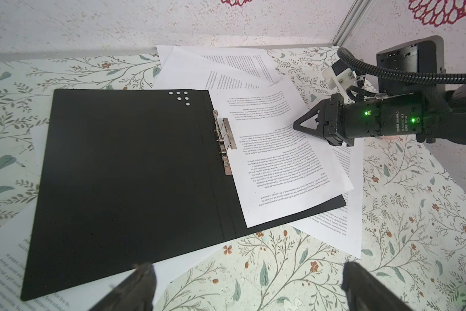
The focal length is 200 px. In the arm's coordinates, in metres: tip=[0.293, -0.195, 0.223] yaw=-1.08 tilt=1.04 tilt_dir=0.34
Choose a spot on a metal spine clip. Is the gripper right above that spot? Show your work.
Metal spine clip: pixel (225, 138)
Going straight down, the gripper lands at: (211, 285)
Error right in the image: about 0.002 m
Error up in the image: about 0.238 m
Image right, in the arm's axes = (cos(yaw), sin(yaw)) = (cos(-1.08), sin(-1.08)) = (0.471, -0.882)
Image up, in the arm's axes = (-sin(yaw), cos(yaw)) = (0.882, 0.471)
Move = error right * image right + error up * image up = 0.002 * (0.471, -0.882) + 0.238 * (0.882, 0.471) = (0.211, 0.110) m
Goal = tip + move = (0.293, -0.195) + (0.211, 0.110) = (0.504, -0.085) m
Length of the move = sqrt(0.211^2 + 0.110^2) = 0.238 m
Lined up (within 0.02 m)? 0.238 >= 0.02, so no
